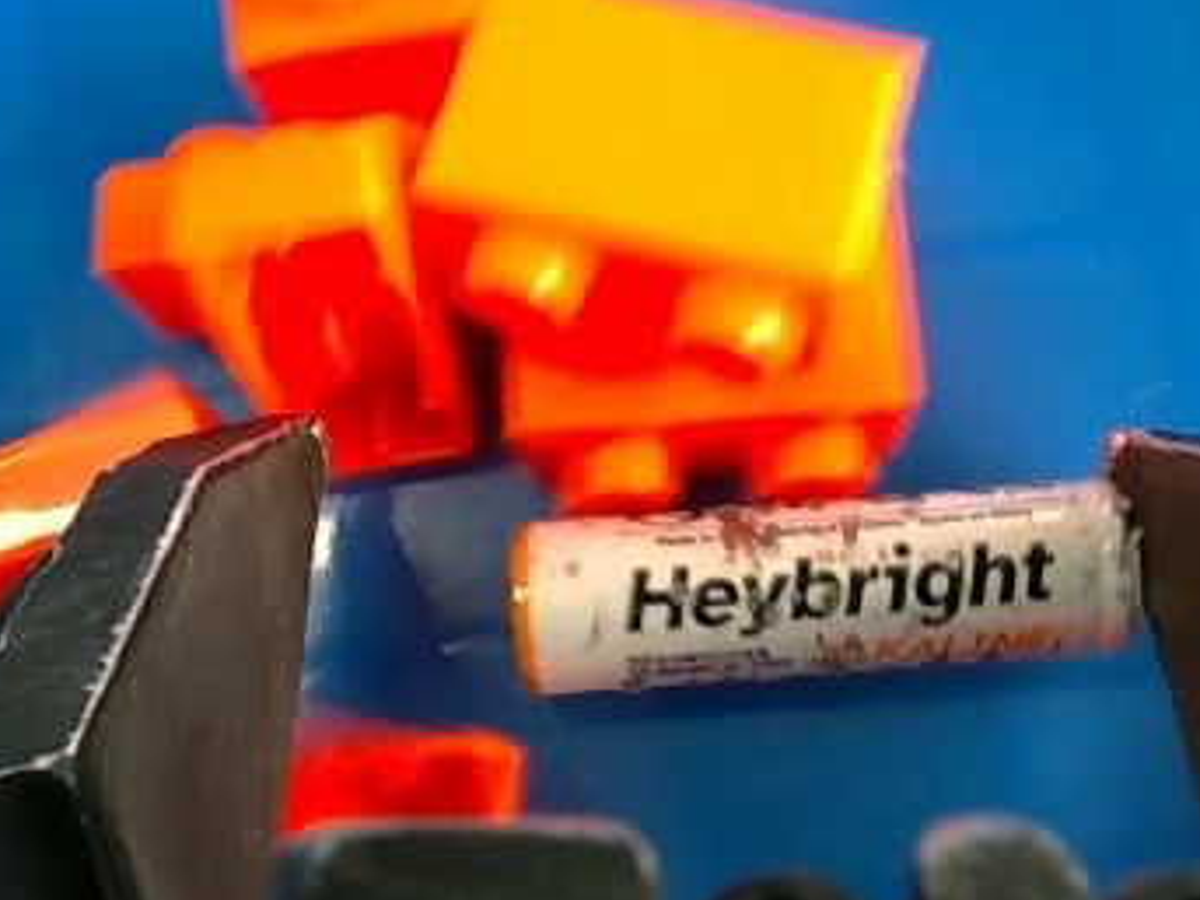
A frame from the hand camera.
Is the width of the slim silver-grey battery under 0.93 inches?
yep

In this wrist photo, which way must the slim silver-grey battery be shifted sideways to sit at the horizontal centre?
left

